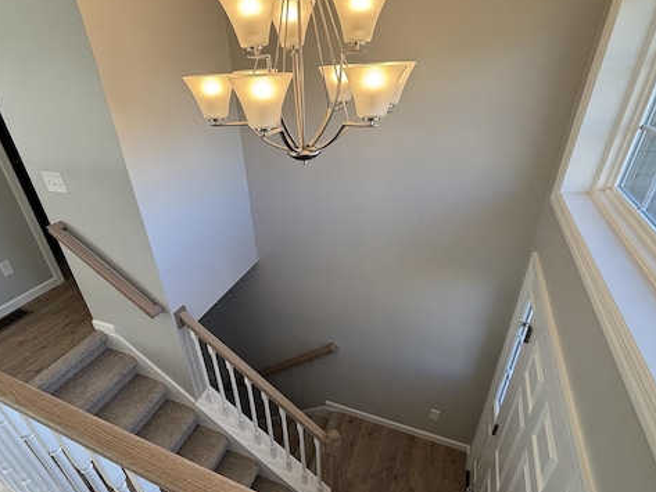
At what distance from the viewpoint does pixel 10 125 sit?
1841mm

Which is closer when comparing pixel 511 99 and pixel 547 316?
pixel 547 316

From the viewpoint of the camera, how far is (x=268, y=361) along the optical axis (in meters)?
3.66

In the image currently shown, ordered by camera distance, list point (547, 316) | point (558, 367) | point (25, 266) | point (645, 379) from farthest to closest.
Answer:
point (25, 266), point (547, 316), point (558, 367), point (645, 379)

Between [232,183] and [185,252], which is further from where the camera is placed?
[232,183]

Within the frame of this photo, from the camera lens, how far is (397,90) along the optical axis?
1231 millimetres

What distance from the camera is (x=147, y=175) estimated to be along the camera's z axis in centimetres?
185

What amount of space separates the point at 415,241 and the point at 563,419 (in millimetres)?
1478

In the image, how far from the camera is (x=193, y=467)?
625mm

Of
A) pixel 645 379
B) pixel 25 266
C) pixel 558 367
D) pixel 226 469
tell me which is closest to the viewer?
pixel 645 379

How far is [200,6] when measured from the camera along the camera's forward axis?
210cm

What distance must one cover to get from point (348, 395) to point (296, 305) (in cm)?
108

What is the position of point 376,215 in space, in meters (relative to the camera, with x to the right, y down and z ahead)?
(0.31, -0.20, 2.57)

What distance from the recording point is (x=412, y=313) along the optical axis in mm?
2834

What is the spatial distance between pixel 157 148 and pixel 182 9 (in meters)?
0.77

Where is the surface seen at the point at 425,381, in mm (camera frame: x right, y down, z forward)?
(790, 1147, 3084)

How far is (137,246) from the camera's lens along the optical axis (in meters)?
1.95

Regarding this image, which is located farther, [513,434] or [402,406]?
[402,406]

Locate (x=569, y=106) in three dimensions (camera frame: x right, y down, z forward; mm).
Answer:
(1181, -686, 2002)

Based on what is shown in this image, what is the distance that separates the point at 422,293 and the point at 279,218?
1.20 m

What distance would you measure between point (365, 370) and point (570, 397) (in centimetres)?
222

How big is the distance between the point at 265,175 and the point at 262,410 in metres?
2.39

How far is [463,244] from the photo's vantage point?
2.49 metres
